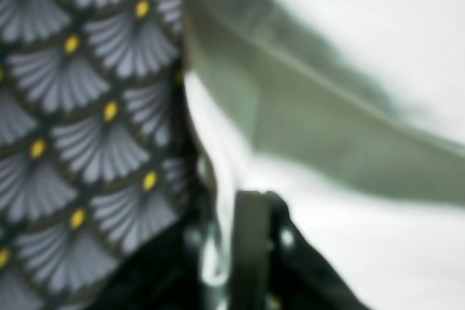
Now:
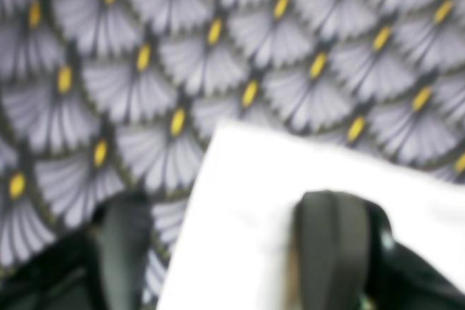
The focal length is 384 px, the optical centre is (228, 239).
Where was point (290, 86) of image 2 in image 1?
out of view
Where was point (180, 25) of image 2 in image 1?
out of view
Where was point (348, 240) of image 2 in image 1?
moved
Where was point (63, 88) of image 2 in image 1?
out of view
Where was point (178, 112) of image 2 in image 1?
out of view
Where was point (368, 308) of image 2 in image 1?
on the gripper
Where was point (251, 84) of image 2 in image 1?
out of view
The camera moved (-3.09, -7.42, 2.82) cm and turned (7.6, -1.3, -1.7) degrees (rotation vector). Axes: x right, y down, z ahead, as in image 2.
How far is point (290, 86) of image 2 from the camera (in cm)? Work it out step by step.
Match in image 1: out of view, so can't triangulate
Depth by eye: about 13.5 cm
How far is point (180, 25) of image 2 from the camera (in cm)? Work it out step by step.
Match in image 1: out of view, so can't triangulate
Depth by eye: about 13.8 cm
